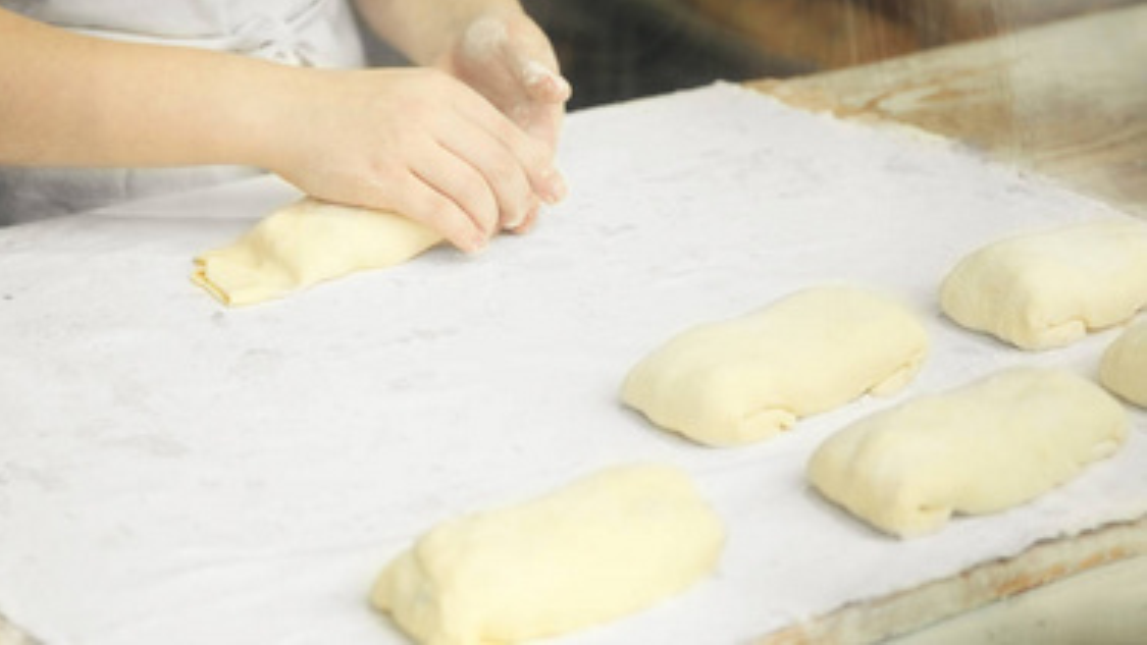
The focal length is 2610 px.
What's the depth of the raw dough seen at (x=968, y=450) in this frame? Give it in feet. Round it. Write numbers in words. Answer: Four feet
